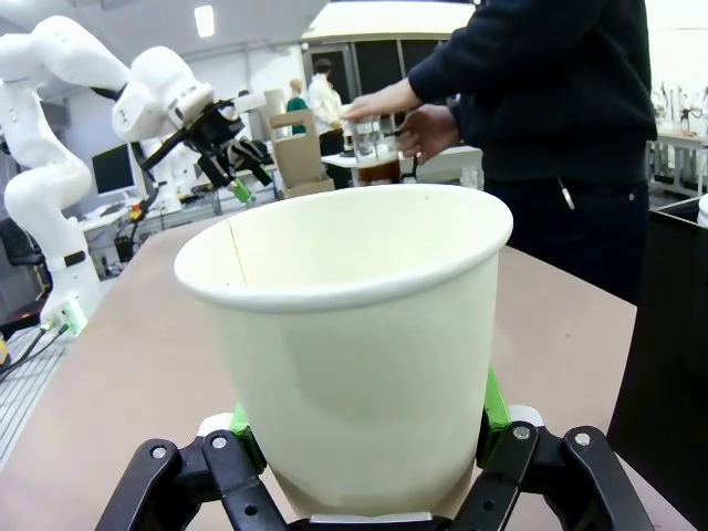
Q1. Find the distance between the spot at pixel (358,75) and the camera. Tell me briefly.
A1. 627.7 centimetres.

Q2. Compute the depth of the spot at pixel (575,266) in camera coordinates. Tell me briefly.
A2. Somewhere near 51.5 centimetres.

Q3. distance from the spot at pixel (84,313) to the spot at pixel (47,315)? Tell me briefly.
A3. Roughly 10.4 centimetres.

Q4. depth from camera for the spot at pixel (340,70)
Tell me briefly.
A4. 618.6 centimetres from the camera.

Q5. Now determine: the spot at pixel (133,372) or the spot at pixel (114,177), which is farther from the camera? Tell me briefly.
A5. My answer is the spot at pixel (114,177).

Q6. Let me know the depth of the spot at pixel (47,315). Tell me briefly.
A6. 73.6 centimetres or so.

Q7. Find the depth of the spot at pixel (84,313). Tell me briefly.
A7. It's roughly 76.9 centimetres from the lens.

